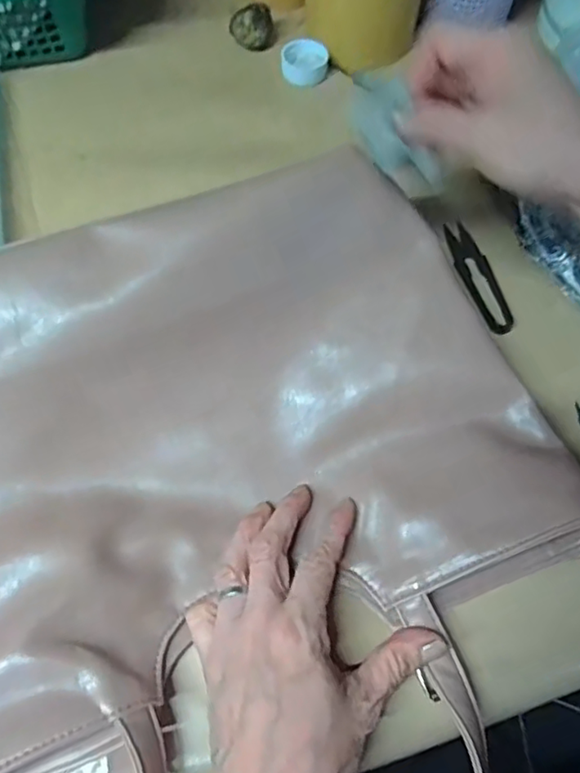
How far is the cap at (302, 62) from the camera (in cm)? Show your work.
Edge pixels: (280, 62), (329, 62)
Real size ≈ 4.3 cm
Apparent size = 329 - 280 = 49 px
Focal length ≈ 580 px
Depth = focal length × real size / apparent size = 580 × 4.3 / 49 = 50.9 cm
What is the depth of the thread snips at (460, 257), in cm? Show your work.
Edge pixels: (447, 224), (503, 335)
Real size ≈ 9.1 cm
Apparent size = √((503 - 447)² + (335 - 224)²) = 124 px
Depth = focal length × real size / apparent size = 580 × 9.1 / 124 = 42.6 cm
